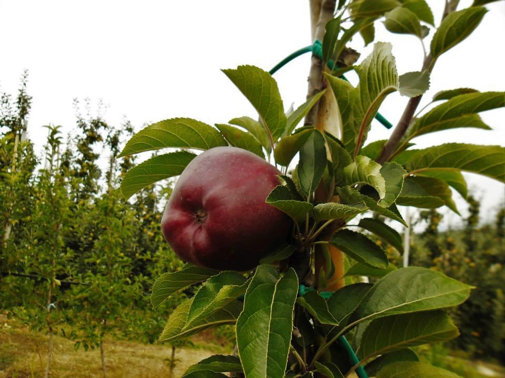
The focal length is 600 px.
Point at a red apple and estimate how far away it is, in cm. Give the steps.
Pixel: (224, 211)
Edges: (201, 265), (250, 152)
Apparent size = √((250 − 201)² + (265 − 152)²) = 123 px
Physical size ≈ 7.8 cm
Depth = focal length × physical size ÷ apparent size = 600 × 7.8 ÷ 123 = 38.0 cm
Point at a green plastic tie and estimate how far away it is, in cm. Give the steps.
Pixel: (330, 65)
Edges: (294, 52), (392, 125)
Apparent size = √((392 − 294)² + (125 − 52)²) = 122 px
Physical size ≈ 9.7 cm
Depth = focal length × physical size ÷ apparent size = 600 × 9.7 ÷ 122 = 47.7 cm
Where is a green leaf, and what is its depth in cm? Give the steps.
Pixel: (411, 294)
Edges: (353, 314), (472, 286)
Apparent size = √((472 − 353)² + (314 − 286)²) = 122 px
Physical size ≈ 7.3 cm
Depth = focal length × physical size ÷ apparent size = 600 × 7.3 ÷ 122 = 35.9 cm
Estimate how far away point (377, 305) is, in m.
0.372
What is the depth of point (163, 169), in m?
0.447
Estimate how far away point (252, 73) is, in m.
0.412
